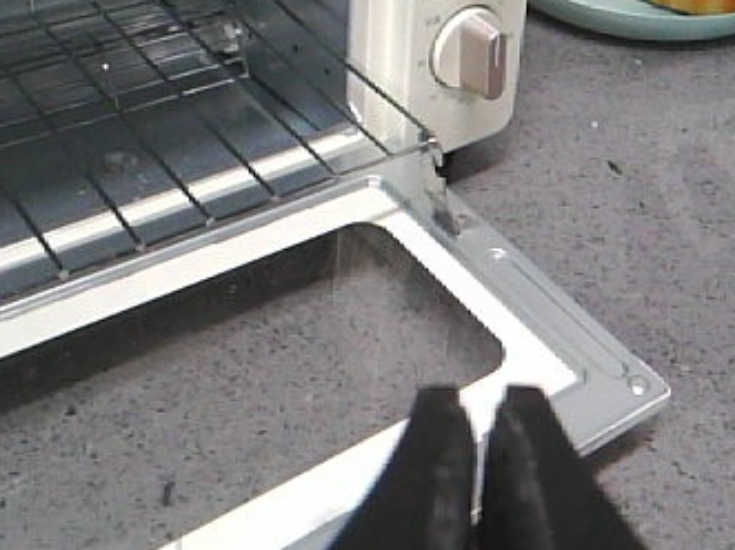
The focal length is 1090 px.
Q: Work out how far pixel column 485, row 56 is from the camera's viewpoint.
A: 0.419 metres.
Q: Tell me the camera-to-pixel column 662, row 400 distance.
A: 0.349 metres.
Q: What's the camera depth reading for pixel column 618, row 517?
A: 0.087 metres.
